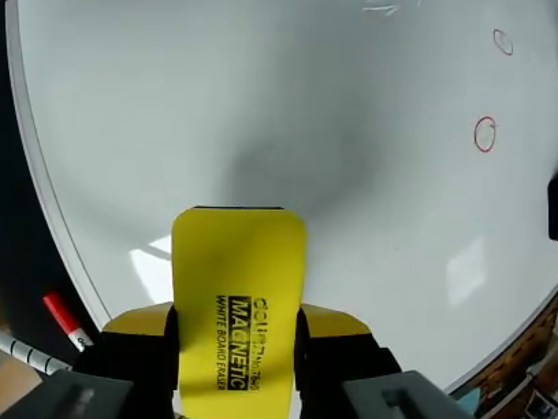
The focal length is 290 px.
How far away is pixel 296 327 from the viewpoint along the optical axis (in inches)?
3.89

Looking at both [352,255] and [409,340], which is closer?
[352,255]

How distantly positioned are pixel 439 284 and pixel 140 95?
0.273m

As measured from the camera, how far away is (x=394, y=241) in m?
0.201

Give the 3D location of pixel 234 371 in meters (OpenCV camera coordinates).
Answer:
(-0.014, 0.061, 0.095)

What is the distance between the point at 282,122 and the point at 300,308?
119mm

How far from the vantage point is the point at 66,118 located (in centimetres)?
15.8

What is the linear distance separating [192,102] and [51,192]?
0.415 feet

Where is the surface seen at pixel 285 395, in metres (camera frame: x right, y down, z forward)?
(0.005, 0.074, 0.098)

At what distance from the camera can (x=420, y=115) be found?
190 mm

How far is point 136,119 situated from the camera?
16.6cm

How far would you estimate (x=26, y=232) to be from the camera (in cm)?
16.7

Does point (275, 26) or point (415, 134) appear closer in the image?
point (275, 26)

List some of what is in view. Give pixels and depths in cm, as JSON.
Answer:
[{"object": "black-lettered eraser", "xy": [240, 266], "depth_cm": 9.5}]

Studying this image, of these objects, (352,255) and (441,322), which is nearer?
(352,255)

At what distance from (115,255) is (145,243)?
0.086 feet

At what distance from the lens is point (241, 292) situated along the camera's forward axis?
0.095 m

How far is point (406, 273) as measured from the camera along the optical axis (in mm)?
207
